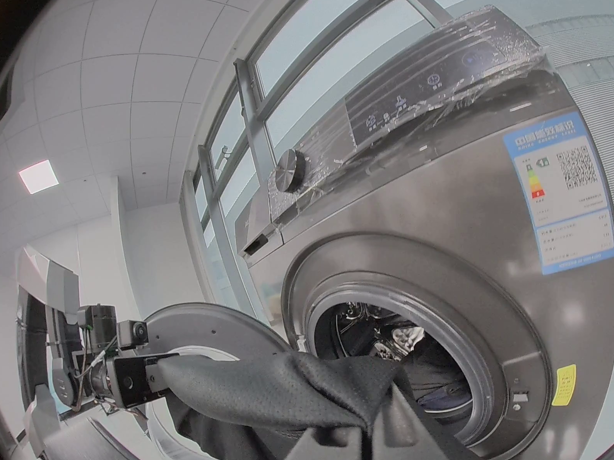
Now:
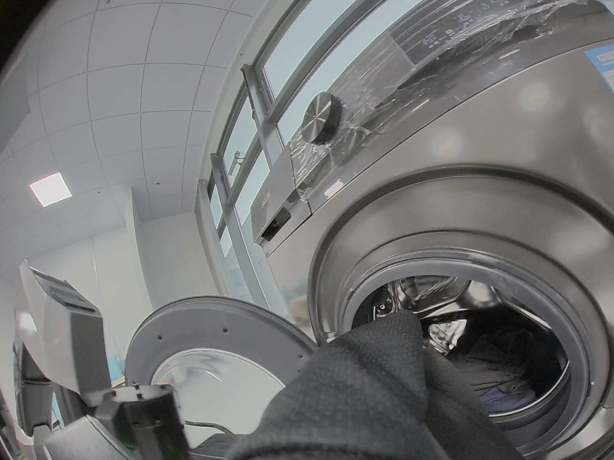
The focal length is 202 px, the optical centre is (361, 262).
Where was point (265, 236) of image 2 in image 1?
[247, 251]
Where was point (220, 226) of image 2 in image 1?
[204, 219]
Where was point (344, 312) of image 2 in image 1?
[309, 320]
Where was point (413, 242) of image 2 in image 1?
[355, 277]
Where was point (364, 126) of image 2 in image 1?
[320, 188]
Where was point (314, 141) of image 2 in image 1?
[284, 191]
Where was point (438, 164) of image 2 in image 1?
[370, 227]
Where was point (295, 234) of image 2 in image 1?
[271, 255]
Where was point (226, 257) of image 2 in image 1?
[209, 247]
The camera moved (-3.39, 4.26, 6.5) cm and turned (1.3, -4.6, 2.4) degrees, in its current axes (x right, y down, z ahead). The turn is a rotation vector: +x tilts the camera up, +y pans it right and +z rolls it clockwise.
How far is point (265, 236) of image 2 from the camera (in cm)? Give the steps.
Match in image 1: (247, 251)
Lens distortion: too large to triangulate
Depth ≈ 35.2 cm
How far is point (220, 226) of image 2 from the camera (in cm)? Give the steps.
Match in image 1: (204, 219)
Lens distortion: too large to triangulate
Depth ≈ 251.1 cm
